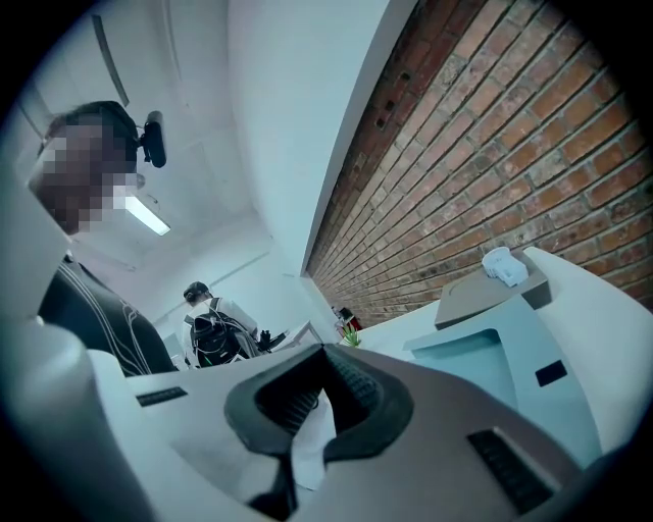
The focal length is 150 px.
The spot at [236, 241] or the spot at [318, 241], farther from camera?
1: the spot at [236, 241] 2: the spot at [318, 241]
1
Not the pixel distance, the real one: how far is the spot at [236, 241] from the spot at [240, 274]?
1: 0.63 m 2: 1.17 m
1
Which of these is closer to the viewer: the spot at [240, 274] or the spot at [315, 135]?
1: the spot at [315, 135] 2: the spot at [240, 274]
1
